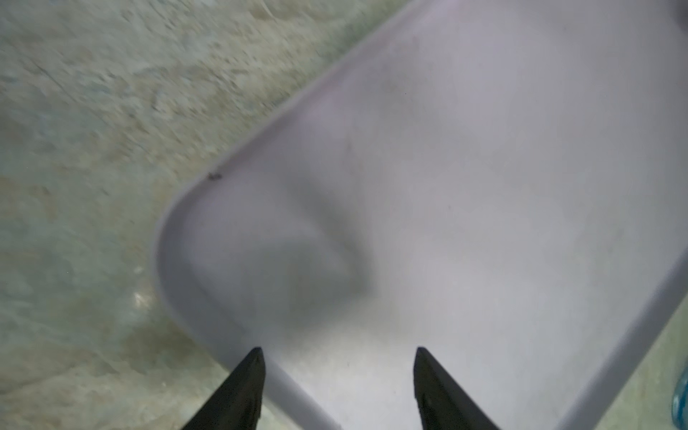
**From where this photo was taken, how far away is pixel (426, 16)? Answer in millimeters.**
121

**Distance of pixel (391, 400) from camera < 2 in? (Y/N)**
N

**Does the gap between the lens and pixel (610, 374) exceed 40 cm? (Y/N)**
N

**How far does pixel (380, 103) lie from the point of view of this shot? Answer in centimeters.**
11.9

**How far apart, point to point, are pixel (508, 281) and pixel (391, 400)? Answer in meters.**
0.094

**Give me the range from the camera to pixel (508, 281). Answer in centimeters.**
14.5

